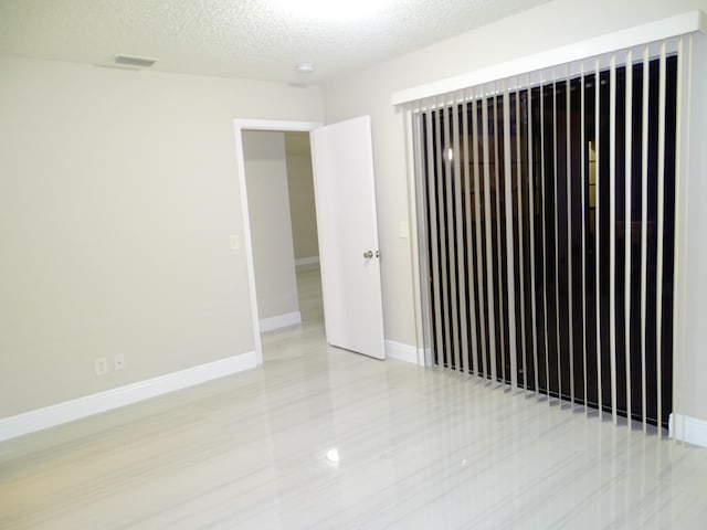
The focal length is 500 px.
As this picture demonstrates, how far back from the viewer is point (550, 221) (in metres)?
3.15

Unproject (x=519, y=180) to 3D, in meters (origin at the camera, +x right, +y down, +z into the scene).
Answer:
(1.08, -0.55, 3.26)

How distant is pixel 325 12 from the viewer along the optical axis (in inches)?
113

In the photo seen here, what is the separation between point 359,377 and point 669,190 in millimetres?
2528

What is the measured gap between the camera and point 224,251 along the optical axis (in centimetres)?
437

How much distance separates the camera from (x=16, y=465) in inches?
121

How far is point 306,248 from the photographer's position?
441 inches

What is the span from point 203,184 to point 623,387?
343 cm

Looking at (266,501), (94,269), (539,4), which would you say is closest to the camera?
(266,501)

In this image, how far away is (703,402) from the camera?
2.67 m

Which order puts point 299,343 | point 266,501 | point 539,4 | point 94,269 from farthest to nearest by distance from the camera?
1. point 299,343
2. point 94,269
3. point 539,4
4. point 266,501

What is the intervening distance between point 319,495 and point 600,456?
1.48 metres

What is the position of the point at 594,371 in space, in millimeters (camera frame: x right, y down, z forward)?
(1546, 683, 3223)

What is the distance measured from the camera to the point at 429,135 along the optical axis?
12.7 feet

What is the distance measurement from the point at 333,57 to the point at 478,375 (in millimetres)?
2658

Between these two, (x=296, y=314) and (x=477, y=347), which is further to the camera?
(x=296, y=314)

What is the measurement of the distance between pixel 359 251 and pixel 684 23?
2.77 metres

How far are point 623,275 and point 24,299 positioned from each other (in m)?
3.83

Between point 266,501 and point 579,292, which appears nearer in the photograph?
point 266,501

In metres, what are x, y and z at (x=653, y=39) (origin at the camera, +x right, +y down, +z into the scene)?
(1.50, -1.13, 2.52)

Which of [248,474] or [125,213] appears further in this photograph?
[125,213]

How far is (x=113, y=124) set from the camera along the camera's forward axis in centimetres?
375

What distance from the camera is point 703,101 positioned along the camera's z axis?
246cm
